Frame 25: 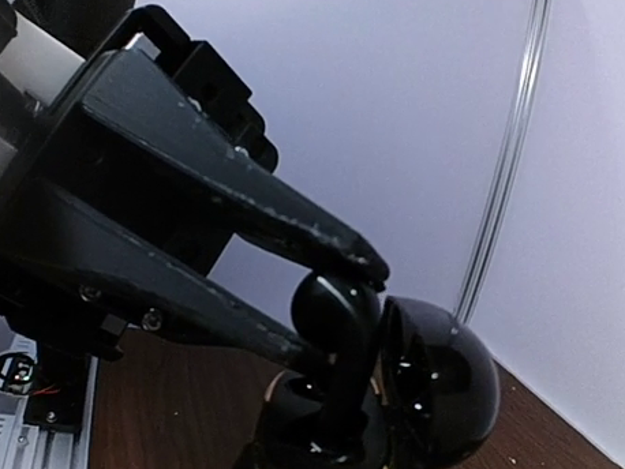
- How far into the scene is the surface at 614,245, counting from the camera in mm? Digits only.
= 641
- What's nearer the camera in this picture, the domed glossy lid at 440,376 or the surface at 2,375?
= domed glossy lid at 440,376
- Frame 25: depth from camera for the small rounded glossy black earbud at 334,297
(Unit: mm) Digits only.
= 75
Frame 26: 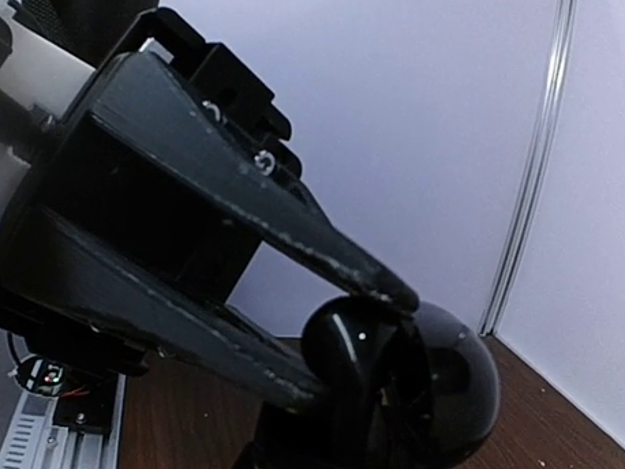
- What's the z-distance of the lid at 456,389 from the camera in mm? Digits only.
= 74
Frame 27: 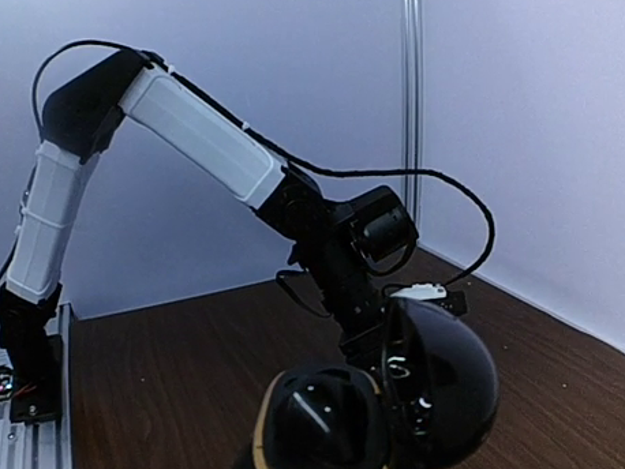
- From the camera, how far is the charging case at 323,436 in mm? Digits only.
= 65
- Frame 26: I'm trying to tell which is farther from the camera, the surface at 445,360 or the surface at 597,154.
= surface at 597,154
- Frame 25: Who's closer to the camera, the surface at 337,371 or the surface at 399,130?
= surface at 337,371
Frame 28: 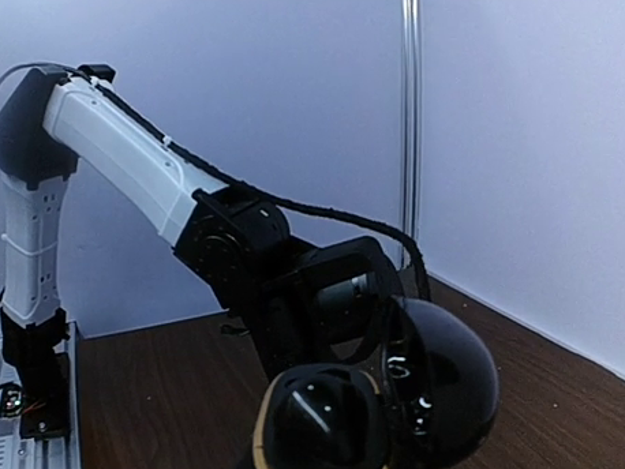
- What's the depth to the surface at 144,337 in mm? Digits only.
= 730
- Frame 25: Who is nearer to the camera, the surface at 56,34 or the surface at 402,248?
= surface at 56,34
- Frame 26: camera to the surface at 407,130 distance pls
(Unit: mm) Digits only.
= 766
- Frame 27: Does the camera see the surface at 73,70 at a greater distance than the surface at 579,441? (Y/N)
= Y
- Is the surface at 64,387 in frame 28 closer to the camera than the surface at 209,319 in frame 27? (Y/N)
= Y
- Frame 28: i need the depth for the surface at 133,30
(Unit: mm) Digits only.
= 669
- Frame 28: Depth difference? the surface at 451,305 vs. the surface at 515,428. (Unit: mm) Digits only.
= 319
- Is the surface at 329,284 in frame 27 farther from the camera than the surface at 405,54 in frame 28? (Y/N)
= N
